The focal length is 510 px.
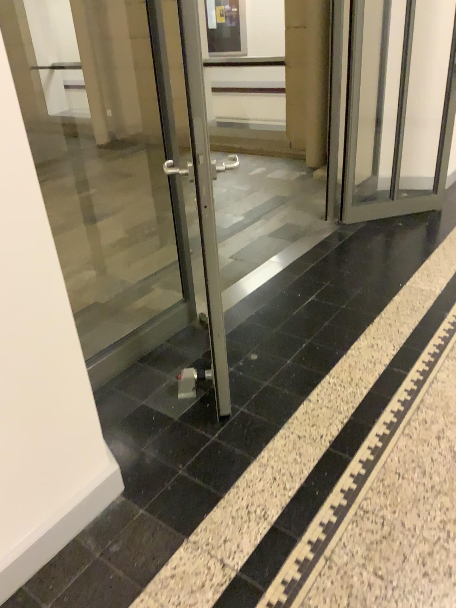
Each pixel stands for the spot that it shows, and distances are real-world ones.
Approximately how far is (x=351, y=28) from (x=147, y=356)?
97.7 inches

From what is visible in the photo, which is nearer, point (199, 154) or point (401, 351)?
point (199, 154)

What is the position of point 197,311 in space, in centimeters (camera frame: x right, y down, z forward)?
(-16, 8, 278)

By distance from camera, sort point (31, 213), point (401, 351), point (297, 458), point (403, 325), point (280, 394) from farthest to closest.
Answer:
point (403, 325)
point (401, 351)
point (280, 394)
point (297, 458)
point (31, 213)

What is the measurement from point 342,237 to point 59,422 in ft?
8.91

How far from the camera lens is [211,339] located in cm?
221

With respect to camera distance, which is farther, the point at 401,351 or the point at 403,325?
the point at 403,325

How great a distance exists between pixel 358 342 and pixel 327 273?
80 centimetres

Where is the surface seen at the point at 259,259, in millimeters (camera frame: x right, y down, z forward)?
(222, -268, 3523)

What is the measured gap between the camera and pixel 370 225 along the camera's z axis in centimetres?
389

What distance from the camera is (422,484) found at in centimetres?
178

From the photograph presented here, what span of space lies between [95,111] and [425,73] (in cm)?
312

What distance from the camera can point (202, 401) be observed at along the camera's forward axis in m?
2.24

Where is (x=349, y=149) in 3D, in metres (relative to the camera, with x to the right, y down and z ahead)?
(0.87, -1.06, 3.62)

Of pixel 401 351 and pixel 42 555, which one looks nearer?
pixel 42 555

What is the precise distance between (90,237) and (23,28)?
0.80 m

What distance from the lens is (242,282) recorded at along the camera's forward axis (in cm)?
320

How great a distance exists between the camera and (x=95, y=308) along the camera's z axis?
9.94 ft

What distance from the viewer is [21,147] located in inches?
50.0

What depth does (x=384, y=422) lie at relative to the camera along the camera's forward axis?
2.06 metres

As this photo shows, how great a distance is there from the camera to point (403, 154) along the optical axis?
14.3 ft

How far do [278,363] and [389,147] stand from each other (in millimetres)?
2721

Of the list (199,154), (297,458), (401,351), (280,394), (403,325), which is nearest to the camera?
(199,154)
